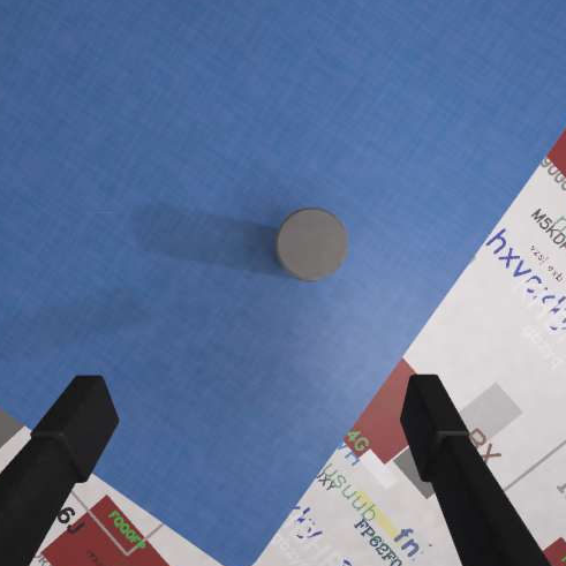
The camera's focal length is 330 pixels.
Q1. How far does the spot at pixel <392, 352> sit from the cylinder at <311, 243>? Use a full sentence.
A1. Taking depth into account, the cylinder at <311, 243> and the spot at pixel <392, 352> are 11.8 cm apart.

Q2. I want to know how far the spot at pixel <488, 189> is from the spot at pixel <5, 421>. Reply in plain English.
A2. Straight-line distance, the spot at pixel <488, 189> to the spot at pixel <5, 421>: 36.7 cm.

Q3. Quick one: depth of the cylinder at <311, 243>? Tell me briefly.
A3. The camera depth at the cylinder at <311, 243> is 14.0 cm.

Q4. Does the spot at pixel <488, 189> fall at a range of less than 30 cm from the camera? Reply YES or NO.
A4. YES

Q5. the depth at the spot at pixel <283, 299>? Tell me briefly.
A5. The depth of the spot at pixel <283, 299> is 22.5 cm.

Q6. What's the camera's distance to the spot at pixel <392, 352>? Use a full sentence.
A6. In this image, the depth of the spot at pixel <392, 352> is roughly 22.0 cm.

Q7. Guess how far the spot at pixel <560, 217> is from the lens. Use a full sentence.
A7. From the look of it, the spot at pixel <560, 217> is 21.3 cm from the camera.

